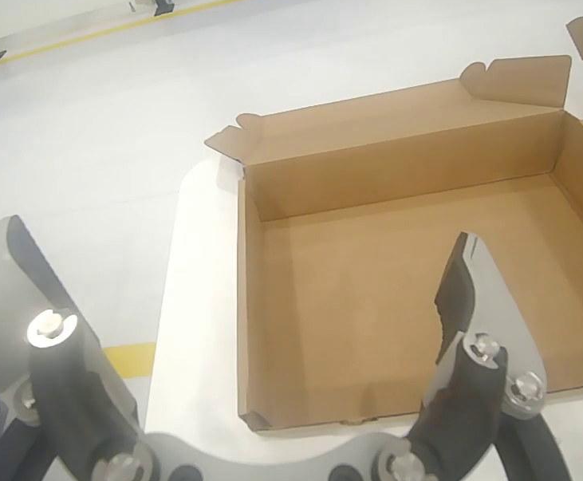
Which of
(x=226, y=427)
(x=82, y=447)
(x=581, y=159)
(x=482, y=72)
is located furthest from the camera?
(x=482, y=72)

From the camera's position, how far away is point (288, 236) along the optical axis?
404mm

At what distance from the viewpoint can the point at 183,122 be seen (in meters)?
1.898

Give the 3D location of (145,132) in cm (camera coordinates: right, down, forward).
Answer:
(-75.6, -55.7, 191.6)

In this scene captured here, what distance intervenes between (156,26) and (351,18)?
1493 millimetres

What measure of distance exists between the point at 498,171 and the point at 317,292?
22.2cm

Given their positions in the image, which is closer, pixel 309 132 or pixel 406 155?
pixel 406 155

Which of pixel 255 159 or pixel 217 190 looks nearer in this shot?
pixel 255 159

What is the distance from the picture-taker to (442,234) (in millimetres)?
374

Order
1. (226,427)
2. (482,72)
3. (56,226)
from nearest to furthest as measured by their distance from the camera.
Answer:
(226,427) → (482,72) → (56,226)

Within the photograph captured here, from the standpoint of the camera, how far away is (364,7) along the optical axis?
2.236 m

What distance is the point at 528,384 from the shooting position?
0.084 metres

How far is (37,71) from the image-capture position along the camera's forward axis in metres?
2.650

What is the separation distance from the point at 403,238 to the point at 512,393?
0.994ft

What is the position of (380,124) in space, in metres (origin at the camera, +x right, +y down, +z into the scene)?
(0.109, -0.142, 0.463)

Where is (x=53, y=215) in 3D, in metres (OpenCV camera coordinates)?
(-1.087, -0.111, 1.670)

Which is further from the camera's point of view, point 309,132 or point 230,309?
point 309,132

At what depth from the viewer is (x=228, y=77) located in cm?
206.4

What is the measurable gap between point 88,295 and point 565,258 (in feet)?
4.762

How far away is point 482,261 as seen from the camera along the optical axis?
0.351 feet

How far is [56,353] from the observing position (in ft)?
0.260

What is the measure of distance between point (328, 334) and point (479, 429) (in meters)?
0.267

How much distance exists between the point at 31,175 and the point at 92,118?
0.478 m
